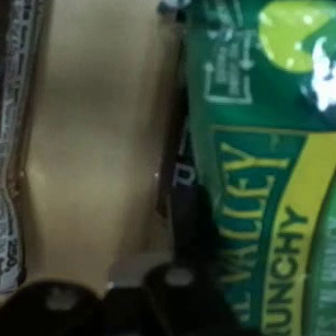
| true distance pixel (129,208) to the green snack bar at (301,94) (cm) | 12.9 |
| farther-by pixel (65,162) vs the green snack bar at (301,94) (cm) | 11.9 |
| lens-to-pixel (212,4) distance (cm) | 13.8 |
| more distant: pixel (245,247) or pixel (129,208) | pixel (129,208) |
